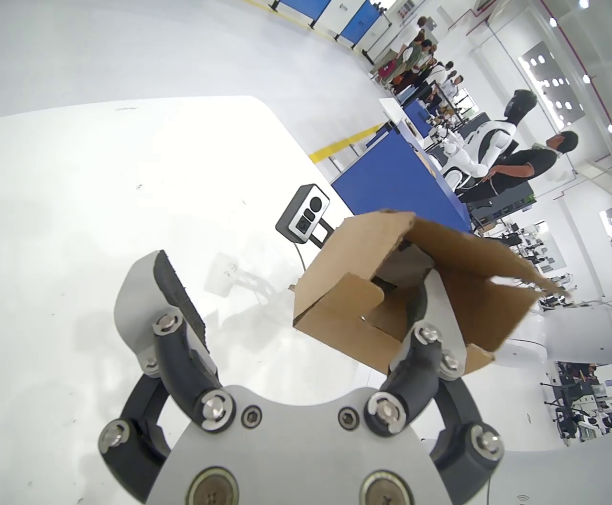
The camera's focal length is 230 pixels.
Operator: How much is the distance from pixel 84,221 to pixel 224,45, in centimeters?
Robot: 254.8 centimeters
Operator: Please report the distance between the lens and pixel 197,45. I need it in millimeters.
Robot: 1683 millimeters
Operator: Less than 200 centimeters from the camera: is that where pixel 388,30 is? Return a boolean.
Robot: false
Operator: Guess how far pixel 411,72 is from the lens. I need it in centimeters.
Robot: 459.3 centimeters
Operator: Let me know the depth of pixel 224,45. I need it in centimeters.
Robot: 193.2 centimeters
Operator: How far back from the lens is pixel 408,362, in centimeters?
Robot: 7.4 centimeters
